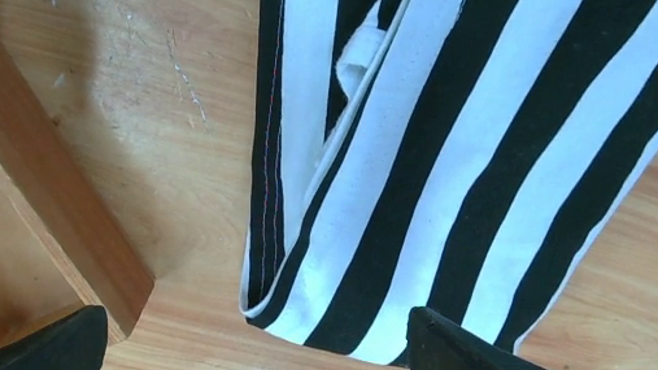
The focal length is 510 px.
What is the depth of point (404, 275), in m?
0.201
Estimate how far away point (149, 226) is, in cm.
23.8
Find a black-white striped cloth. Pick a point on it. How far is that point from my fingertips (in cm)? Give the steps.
Where the fingertips would meet: pixel (254, 320), depth ≈ 14.9 cm
Black-white striped cloth: pixel (475, 139), depth ≈ 18.3 cm
Ahead = object depth - fingertip depth = 18.3 - 14.9 = 3.4 cm
Right of the fingertips ≈ 7.9 cm
Down from the fingertips ≈ -6.1 cm
Distance = √(ahead² + right² + down²) = √(3.4² + 7.9² + (-6.1)²) = 10.5 cm
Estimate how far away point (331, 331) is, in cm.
21.8
